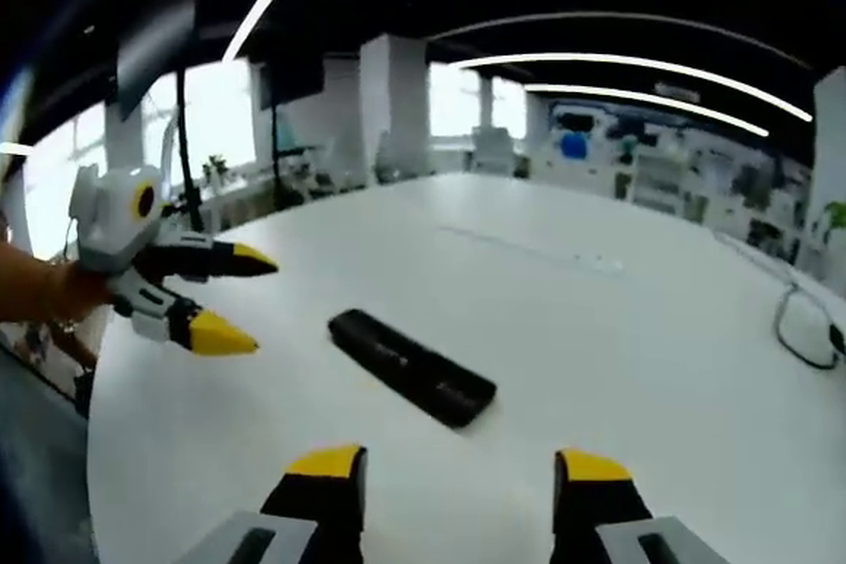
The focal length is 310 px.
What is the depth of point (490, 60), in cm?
367.0
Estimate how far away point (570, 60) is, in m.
3.451
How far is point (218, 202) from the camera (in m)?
1.502
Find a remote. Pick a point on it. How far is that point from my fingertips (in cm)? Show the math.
Where the fingertips would meet: pixel (480, 425), depth ≈ 12.8 cm
Remote: pixel (409, 364), depth ≈ 21.0 cm
Ahead = object depth − fingertip depth = 21.0 − 12.8 = 8.2 cm
Right of the fingertips ≈ -4.3 cm
Down from the fingertips ≈ -1.0 cm
Distance = √(ahead² + right² + down²) = √(8.2² + (-4.3)² + (-1.0)²) = 9.3 cm
